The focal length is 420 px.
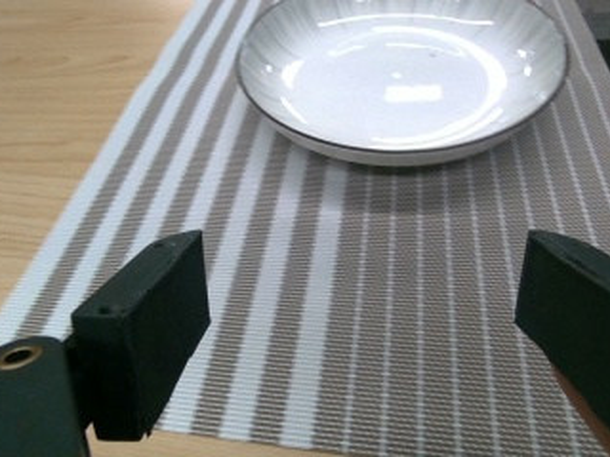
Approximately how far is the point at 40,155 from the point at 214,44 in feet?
0.467

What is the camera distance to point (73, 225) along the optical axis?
223mm

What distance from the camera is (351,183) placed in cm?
21.5

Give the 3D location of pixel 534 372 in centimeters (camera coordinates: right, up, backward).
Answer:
(8.5, -5.3, -14.8)

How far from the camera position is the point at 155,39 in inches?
13.04

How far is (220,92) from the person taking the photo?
27.6 cm

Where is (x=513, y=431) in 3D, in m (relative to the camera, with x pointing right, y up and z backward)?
(0.072, -0.070, -0.138)

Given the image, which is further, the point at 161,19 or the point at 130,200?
the point at 161,19

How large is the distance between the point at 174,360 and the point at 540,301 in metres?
0.074

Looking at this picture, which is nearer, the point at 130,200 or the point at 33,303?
the point at 33,303

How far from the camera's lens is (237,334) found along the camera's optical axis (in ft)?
0.571

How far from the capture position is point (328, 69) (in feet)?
0.874

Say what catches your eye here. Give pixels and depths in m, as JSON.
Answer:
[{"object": "striped mat", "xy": [374, 277], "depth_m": 0.181}, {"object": "plate", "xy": [403, 73], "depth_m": 0.256}]

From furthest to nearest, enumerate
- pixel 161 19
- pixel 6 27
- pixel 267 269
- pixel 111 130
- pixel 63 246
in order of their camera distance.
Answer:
pixel 6 27 → pixel 161 19 → pixel 111 130 → pixel 63 246 → pixel 267 269

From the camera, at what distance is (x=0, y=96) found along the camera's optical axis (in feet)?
1.011

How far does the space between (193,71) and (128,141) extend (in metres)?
0.075

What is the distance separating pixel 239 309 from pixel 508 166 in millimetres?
152

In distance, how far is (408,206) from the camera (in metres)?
0.201
